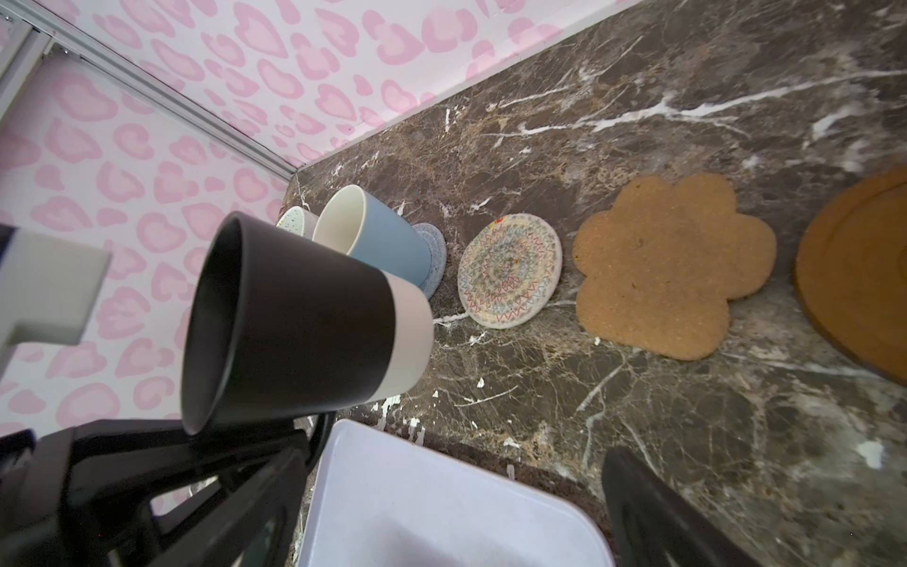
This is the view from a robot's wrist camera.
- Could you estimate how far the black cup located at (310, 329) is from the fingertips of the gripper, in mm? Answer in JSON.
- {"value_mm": 78}
